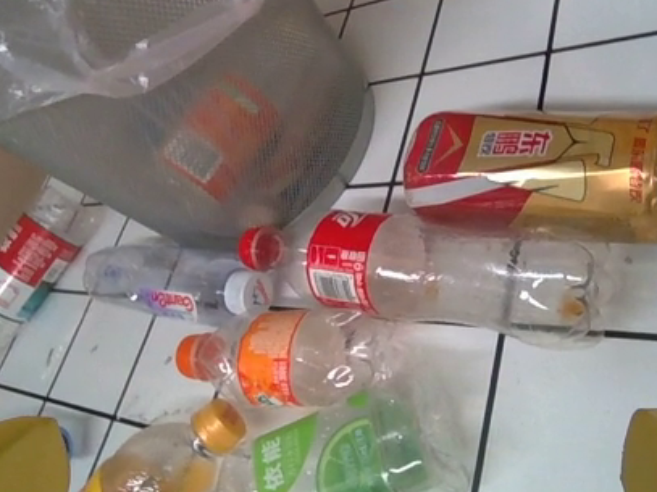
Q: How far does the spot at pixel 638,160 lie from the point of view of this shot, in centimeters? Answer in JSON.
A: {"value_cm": 28.9}
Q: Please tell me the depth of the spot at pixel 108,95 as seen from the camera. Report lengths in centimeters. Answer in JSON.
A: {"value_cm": 31.3}
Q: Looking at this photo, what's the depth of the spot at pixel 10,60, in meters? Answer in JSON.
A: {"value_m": 0.285}
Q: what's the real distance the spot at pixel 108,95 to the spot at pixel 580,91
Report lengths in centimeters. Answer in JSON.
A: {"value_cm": 28.6}
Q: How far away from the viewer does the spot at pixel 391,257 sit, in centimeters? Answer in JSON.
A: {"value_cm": 35.5}
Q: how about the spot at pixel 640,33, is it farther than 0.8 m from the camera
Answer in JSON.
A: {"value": false}
